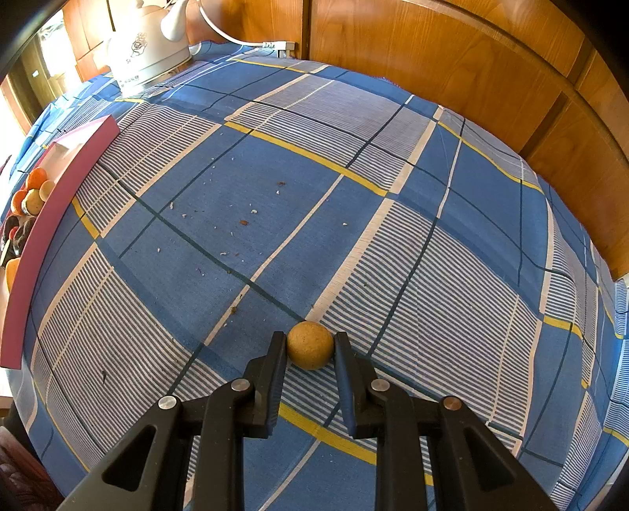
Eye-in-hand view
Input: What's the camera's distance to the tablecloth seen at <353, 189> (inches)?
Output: 6.5 inches
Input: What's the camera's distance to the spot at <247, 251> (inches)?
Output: 5.6 inches
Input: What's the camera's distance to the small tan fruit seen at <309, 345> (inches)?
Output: 4.3 inches
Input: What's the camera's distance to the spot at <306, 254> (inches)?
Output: 5.7 inches
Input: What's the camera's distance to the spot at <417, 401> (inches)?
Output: 2.9 inches
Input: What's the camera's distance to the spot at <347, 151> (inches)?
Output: 7.0 inches
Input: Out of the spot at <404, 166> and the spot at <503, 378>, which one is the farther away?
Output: the spot at <404, 166>
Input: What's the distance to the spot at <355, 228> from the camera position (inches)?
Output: 6.0 inches
